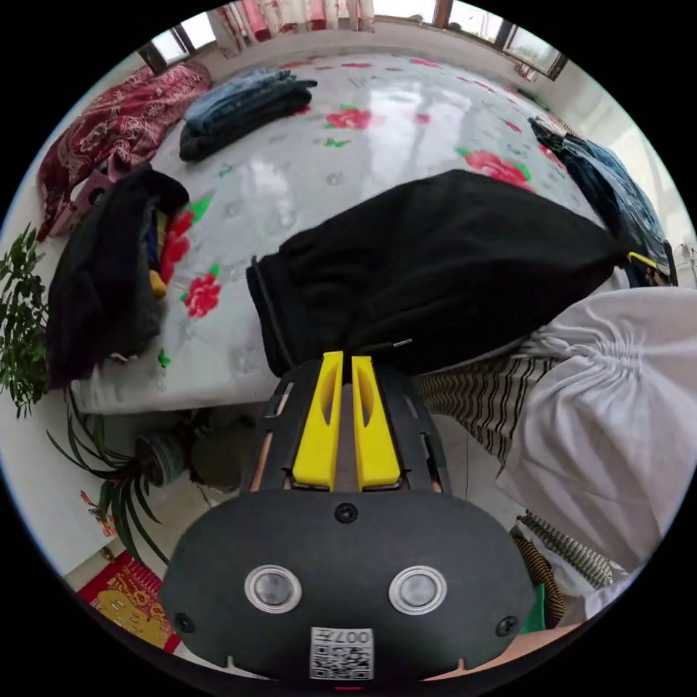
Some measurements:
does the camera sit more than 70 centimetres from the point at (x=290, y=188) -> no
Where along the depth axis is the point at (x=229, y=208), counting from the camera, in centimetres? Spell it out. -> thirty-six centimetres
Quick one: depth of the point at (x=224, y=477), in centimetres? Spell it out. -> ninety-four centimetres
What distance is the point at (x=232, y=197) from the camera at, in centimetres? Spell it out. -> thirty-six centimetres
